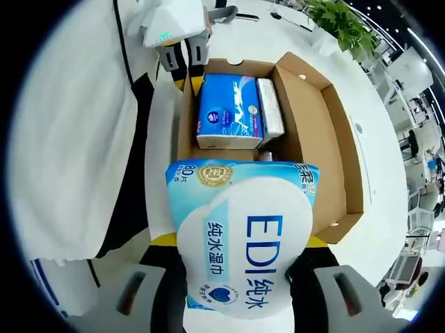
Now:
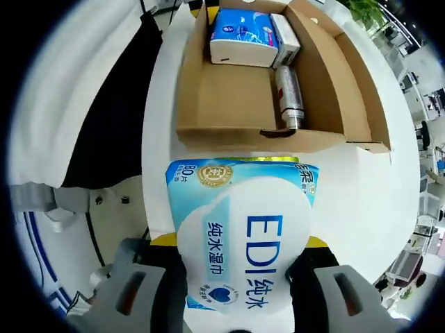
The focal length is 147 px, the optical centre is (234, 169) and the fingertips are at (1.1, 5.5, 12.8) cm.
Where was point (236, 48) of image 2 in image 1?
[222, 140]
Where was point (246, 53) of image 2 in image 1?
[231, 142]
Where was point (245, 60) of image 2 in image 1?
[231, 146]
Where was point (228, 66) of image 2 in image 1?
[215, 150]
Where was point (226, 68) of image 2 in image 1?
[213, 153]
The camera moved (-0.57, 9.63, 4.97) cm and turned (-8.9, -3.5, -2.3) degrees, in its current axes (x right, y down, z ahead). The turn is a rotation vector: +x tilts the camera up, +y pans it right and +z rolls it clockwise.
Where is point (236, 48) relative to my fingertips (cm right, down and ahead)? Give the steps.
In image 1: (222, 140)
Lens distortion: too large to triangulate
Estimated depth ~ 15.7 cm
Right of the camera ~ 0.3 cm
Down from the camera ~ -17.3 cm
Offset = (right, down, depth) - fingertips = (0.3, -17.3, 15.7) - (1.1, 5.5, 12.8) = (-0.8, -22.8, 2.9) cm
Is that point where the fingertips would close? no
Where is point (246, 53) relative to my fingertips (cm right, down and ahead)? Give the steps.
In image 1: (231, 142)
Lens distortion: too large to triangulate
Estimated depth ~ 16.8 cm
Right of the camera ~ 1.7 cm
Down from the camera ~ -17.4 cm
Offset = (right, down, depth) - fingertips = (1.7, -17.4, 16.8) - (1.1, 5.5, 12.8) = (0.6, -22.9, 4.0) cm
Is that point where the fingertips would close? no
